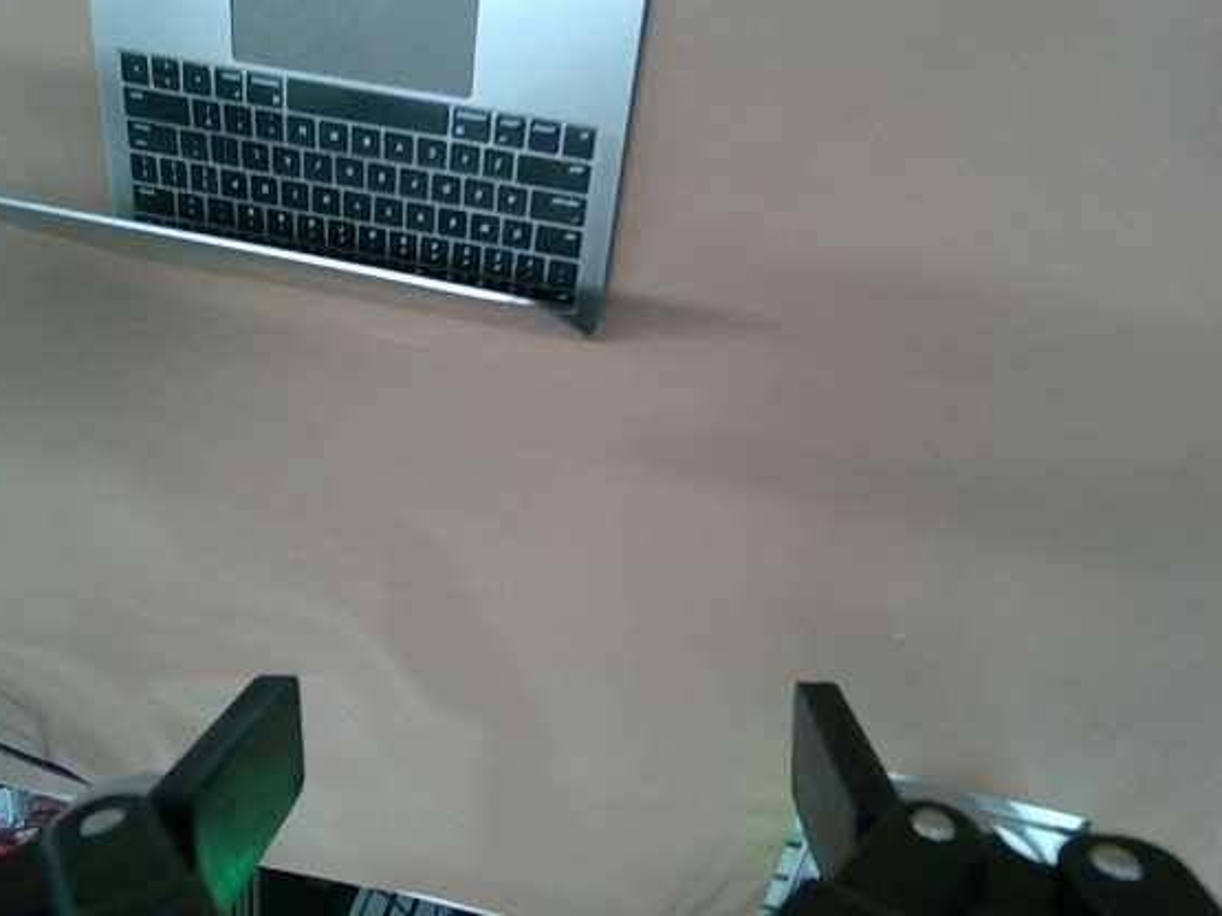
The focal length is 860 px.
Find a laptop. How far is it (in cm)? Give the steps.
Location: (373, 89)
Endpoints: (98, 56), (625, 135)
Size in pixels = √((625 − 98)² + (135 − 56)²) = 533 px
Actual size ≈ 30.2 cm
Depth = focal length × actual size ÷ size in pixels = 860 × 30.2 ÷ 533 = 48.7 cm
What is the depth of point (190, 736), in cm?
69.7
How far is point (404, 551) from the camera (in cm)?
59.0
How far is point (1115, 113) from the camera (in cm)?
42.1
